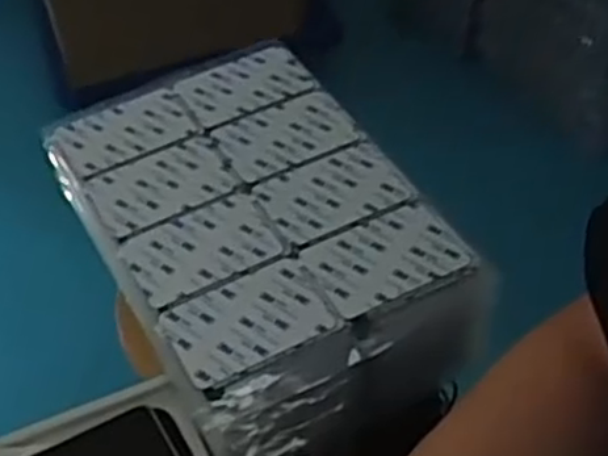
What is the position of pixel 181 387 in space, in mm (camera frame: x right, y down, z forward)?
(-96, 125, 717)

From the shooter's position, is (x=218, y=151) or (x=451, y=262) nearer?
(x=451, y=262)

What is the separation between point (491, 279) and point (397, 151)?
1.082 metres

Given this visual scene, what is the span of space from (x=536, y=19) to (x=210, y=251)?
1104 mm

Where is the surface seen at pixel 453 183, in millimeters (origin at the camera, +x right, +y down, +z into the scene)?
(286, -85, 1772)

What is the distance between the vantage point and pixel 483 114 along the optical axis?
5.553ft

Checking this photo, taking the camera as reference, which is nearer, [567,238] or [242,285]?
[242,285]

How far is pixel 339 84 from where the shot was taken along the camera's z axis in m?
1.745

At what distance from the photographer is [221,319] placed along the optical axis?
69.0 centimetres

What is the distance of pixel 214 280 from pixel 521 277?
122.0cm

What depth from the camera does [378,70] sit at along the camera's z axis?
5.812 ft

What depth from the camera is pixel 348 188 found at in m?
0.777

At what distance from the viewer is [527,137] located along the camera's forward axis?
66.71 inches

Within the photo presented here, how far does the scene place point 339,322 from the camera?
0.684m

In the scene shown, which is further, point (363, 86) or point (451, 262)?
point (363, 86)

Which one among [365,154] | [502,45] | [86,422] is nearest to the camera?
[86,422]

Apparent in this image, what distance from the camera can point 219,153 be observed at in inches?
31.66

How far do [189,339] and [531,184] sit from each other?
1188 millimetres

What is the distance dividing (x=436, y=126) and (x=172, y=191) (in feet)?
3.441

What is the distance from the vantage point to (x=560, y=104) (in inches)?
65.08

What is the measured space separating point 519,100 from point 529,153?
10.8cm

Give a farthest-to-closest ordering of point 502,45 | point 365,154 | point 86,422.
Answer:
point 502,45, point 365,154, point 86,422

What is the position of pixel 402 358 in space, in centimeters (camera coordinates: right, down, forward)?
(7.7, 10.1, 71.7)
